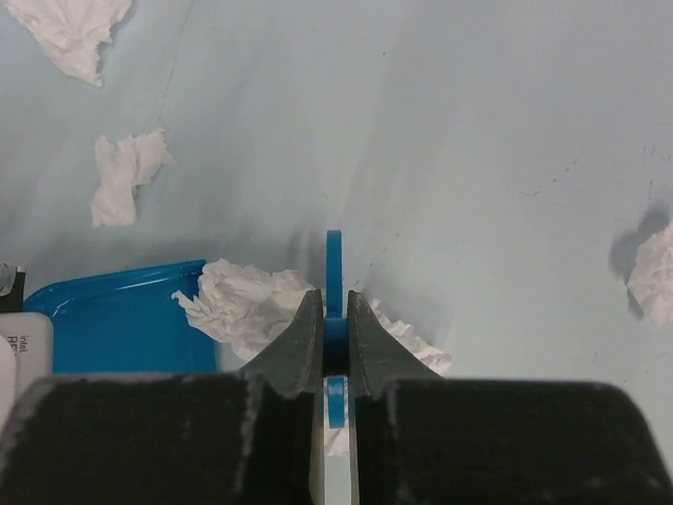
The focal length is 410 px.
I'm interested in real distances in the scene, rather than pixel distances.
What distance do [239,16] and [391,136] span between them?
0.504ft

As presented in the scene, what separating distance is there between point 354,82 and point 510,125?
0.13m

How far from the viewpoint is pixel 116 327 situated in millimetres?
263

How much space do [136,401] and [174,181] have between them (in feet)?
0.92

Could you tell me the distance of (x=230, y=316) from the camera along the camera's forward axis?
25.5cm

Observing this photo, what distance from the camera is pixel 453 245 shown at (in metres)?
0.30

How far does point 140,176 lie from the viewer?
0.873 feet

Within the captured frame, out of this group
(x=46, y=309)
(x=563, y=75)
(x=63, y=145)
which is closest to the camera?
(x=46, y=309)

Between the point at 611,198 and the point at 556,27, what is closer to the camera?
the point at 611,198

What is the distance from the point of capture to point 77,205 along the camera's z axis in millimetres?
277

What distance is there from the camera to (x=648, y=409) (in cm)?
28.8

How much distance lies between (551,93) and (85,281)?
1.225 feet

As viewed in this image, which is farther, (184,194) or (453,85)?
(453,85)

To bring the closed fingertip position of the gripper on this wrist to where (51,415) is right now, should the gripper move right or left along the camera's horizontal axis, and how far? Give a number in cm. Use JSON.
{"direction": "left", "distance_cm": 2.3}

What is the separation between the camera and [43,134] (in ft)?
0.94

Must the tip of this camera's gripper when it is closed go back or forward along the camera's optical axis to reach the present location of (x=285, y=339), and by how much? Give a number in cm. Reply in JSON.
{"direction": "back", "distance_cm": 5.0}

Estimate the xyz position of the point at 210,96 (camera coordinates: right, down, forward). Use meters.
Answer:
(-0.097, -0.118, 0.304)

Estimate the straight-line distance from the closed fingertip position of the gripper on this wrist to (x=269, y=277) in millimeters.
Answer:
127

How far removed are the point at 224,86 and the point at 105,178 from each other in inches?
4.24

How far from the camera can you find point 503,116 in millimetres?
325

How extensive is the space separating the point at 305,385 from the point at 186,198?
246 millimetres

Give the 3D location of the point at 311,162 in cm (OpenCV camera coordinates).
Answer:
(-2.2, -6.8, 30.1)

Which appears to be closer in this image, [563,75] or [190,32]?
[190,32]

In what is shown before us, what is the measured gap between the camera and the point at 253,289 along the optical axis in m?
0.26

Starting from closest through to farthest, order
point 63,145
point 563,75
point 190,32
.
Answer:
1. point 63,145
2. point 190,32
3. point 563,75

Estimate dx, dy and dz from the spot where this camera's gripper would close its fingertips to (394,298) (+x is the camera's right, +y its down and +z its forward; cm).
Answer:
(3.8, 1.3, 13.7)

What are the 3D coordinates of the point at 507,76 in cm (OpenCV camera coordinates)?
(13.6, -14.6, 33.3)
